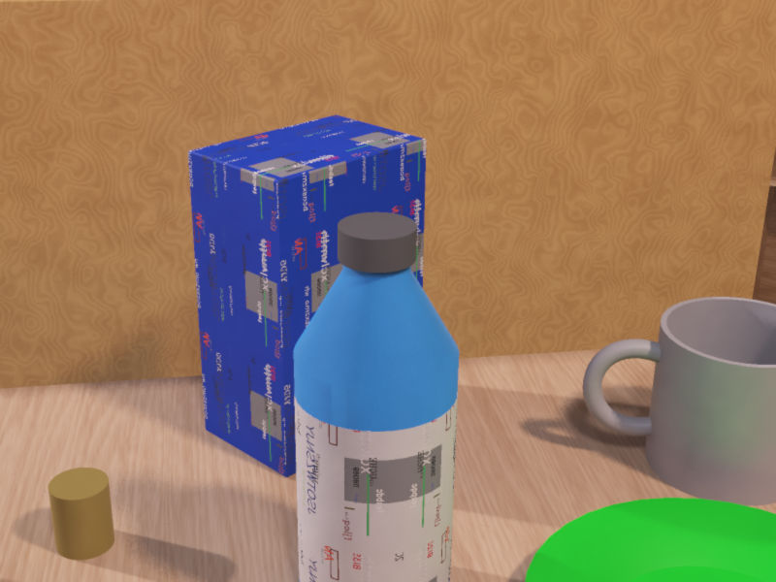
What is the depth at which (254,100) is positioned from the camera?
0.754m

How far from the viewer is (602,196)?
824 mm

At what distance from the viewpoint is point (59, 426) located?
0.622m

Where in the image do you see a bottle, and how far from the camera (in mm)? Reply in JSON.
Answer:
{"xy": [375, 417], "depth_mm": 417}

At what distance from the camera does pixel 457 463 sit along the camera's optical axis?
23.31 inches

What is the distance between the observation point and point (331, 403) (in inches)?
16.54

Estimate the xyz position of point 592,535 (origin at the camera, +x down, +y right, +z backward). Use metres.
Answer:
(0.112, 0.093, -0.511)

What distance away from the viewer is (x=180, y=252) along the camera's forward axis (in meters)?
0.789

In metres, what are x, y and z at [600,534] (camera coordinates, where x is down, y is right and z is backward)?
(0.112, 0.097, -0.513)

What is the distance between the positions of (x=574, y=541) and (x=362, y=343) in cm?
16.1

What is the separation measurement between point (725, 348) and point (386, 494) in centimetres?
26.2

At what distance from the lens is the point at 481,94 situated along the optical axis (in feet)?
2.553

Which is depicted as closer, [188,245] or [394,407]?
[394,407]

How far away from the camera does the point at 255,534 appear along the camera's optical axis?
532 mm

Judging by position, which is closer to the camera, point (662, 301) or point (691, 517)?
point (691, 517)

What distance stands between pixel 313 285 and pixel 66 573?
17.5 centimetres

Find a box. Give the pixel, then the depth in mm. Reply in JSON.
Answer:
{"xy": [282, 258], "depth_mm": 529}

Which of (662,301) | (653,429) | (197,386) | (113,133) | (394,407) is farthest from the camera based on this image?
(662,301)

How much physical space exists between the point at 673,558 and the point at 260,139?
287 millimetres
